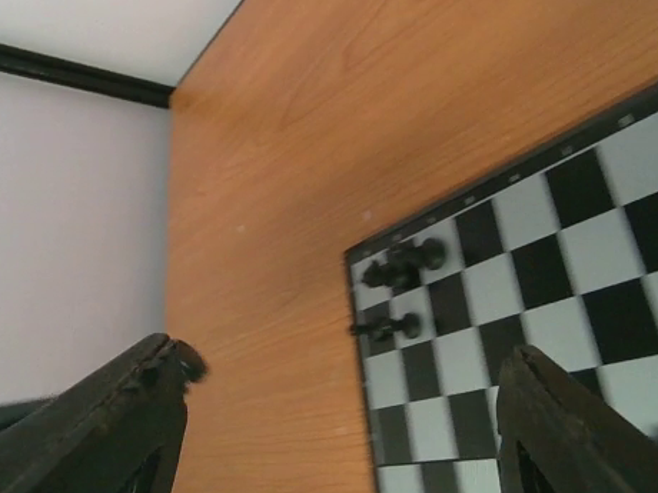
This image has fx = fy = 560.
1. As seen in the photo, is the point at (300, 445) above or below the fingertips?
below
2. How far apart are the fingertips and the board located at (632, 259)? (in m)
0.190 m
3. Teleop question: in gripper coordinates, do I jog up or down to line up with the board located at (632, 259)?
down
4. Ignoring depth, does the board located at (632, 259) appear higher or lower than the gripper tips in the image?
higher
